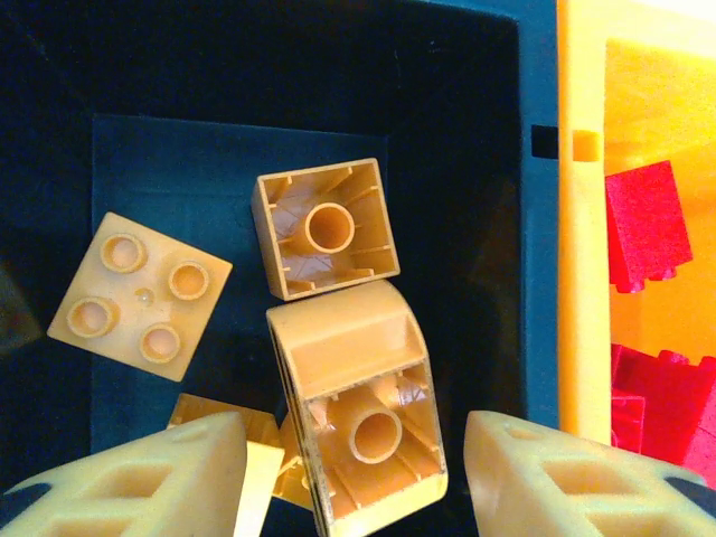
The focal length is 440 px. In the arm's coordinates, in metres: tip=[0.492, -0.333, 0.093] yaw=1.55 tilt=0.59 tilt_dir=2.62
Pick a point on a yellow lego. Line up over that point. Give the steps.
Yellow lego: at (364, 415)
Spot straight below the gripper: (341, 422)
Gap right in the picture ≈ 0.005 m
Gap up in the picture ≈ 0.002 m
Picture right, in the arm's axes = (cos(yaw), sin(yaw)) = (cos(1.55), sin(1.55)) = (0.021, 1.000)
Picture up, in the arm's axes = (-sin(yaw), cos(yaw)) = (-1.000, 0.021)
Move = gap right × picture right + gap up × picture up = 0.005 × (0.021, 1.000) + 0.002 × (-1.000, 0.021) = (-0.002, 0.005) m
Target = tip + move = (0.492, -0.333) + (-0.002, 0.005) = (0.490, -0.328) m
Length of the move = √((-0.002)² + 0.005²) = 0.005 m
Lined up to begin with (within 0.02 m)? 0.005 < 0.02, so yes
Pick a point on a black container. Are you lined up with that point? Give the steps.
Black container: at (448, 168)
Spot straight below the gripper: (341, 422)
Gap right in the picture ≈ 0.031 m
Gap up in the picture ≈ 0.064 m
Picture right, in the arm's axes = (cos(yaw), sin(yaw)) = (cos(1.55), sin(1.55)) = (0.021, 1.000)
Picture up, in the arm's axes = (-sin(yaw), cos(yaw)) = (-1.000, 0.021)
Move = gap right × picture right + gap up × picture up = 0.031 × (0.021, 1.000) + 0.064 × (-1.000, 0.021) = (-0.063, 0.032) m
Target = tip + move = (0.492, -0.333) + (-0.063, 0.032) = (0.429, -0.301) m
Length of the move = √((-0.063)² + 0.032²) = 0.071 m
Lined up (within 0.02 m)? 0.071 ≥ 0.02, so no
